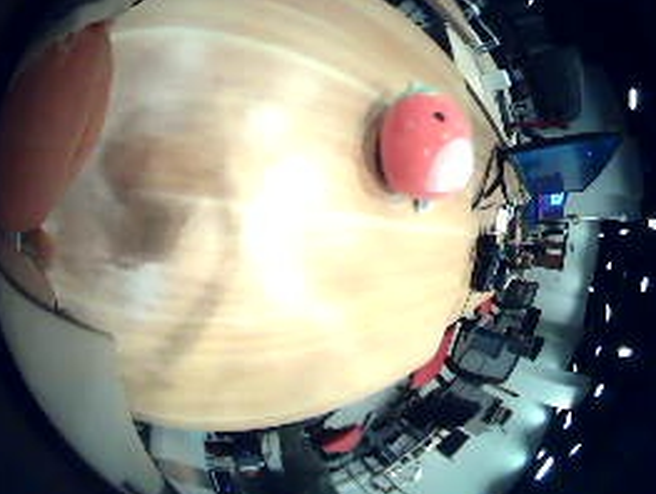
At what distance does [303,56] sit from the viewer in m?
0.126

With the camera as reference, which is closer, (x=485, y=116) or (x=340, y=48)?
(x=340, y=48)

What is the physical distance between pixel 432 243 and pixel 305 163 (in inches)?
9.52

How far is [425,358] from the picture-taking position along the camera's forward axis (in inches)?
15.10

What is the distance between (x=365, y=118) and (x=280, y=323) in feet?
0.790

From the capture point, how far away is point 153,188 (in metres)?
0.106

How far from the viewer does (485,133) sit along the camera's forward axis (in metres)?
0.457

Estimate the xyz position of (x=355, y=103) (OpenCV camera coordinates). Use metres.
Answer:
(0.033, -0.157, 0.168)

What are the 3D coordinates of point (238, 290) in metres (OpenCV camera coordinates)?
(-0.079, 0.041, 0.159)

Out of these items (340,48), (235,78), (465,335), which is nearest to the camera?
(235,78)

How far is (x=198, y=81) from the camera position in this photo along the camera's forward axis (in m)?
0.095

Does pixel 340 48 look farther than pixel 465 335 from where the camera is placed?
No

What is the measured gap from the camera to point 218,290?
15.0 cm

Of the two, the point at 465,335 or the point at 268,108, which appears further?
the point at 465,335

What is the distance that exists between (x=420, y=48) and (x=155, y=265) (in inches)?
19.74

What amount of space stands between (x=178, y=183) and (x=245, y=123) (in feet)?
0.246

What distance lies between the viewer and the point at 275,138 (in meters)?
0.141

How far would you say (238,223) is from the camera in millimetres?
146

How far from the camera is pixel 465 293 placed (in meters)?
0.530

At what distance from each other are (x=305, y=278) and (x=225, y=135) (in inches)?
5.88

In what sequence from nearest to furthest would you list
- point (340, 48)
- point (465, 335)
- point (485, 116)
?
point (340, 48)
point (485, 116)
point (465, 335)

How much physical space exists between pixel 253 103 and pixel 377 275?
233mm

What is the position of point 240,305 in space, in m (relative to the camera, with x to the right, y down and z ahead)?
(-0.079, 0.056, 0.163)
